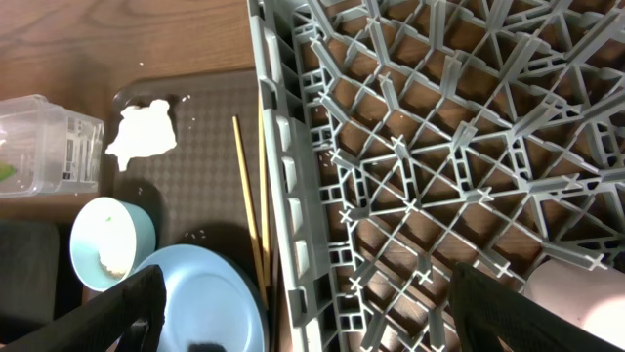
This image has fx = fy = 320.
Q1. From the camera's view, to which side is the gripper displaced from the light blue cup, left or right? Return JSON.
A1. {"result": "right"}

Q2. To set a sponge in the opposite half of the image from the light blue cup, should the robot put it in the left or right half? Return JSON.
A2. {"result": "right"}

